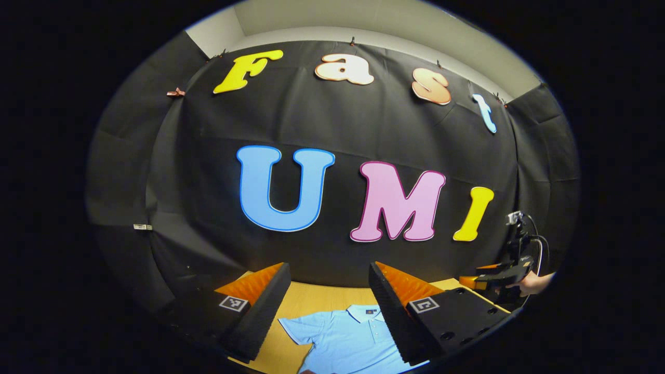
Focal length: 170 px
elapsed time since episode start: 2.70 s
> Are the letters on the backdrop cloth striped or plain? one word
Plain
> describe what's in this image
A fisheye view of two black and orange gripper fingers over a light blue collared shirt on a wooden table, with a black backdrop behind it showing colorful letters that spell "Fast UMI".
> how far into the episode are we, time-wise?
2.70 s
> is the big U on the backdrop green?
No, it's blue.
> Straight-line distance, pixel [302, 124] to the wooden table near [306, 301]? Use a full sentence.
The vector from pixel [302, 124] to the wooden table near [306, 301] has a length of 29.1 inches.
